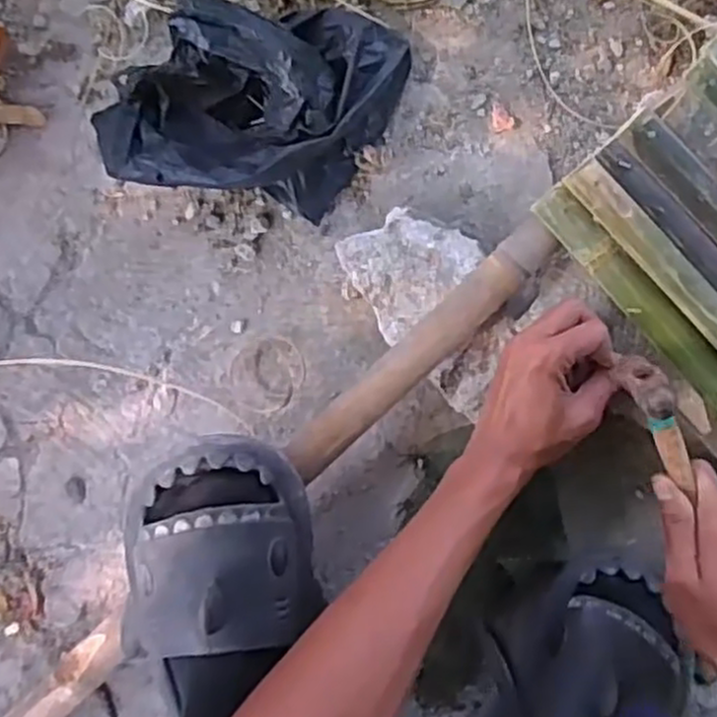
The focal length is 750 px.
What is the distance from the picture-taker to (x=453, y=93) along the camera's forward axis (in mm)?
626

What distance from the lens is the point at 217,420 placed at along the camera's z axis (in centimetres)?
66.9

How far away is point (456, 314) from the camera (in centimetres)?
57.7

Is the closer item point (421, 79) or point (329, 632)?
point (329, 632)

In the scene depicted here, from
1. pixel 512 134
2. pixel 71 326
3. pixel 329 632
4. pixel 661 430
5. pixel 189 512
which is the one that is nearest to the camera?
pixel 329 632

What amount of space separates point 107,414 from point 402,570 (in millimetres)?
332

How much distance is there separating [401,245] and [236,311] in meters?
0.17

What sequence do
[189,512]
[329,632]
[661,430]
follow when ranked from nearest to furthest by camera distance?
[329,632] → [661,430] → [189,512]

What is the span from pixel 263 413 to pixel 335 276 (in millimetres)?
132

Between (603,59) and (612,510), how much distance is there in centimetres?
39.7

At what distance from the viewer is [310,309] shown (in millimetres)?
658

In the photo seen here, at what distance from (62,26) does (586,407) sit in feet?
1.84

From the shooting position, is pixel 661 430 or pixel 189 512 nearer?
pixel 661 430

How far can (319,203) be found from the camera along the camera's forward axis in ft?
2.09

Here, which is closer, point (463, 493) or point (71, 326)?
point (463, 493)

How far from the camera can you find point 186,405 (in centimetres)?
67.7

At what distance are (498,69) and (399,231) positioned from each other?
0.17 meters

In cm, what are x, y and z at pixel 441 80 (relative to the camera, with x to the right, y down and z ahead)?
(7.3, -24.4, 62.8)

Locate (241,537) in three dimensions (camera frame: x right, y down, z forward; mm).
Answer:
(-77, 121, 553)

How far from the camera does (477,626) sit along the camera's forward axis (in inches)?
26.05

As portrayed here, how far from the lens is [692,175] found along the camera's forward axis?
0.53 meters

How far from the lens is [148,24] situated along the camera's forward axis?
648mm

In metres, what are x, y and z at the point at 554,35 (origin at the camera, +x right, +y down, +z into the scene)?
(0.172, -0.283, 0.612)
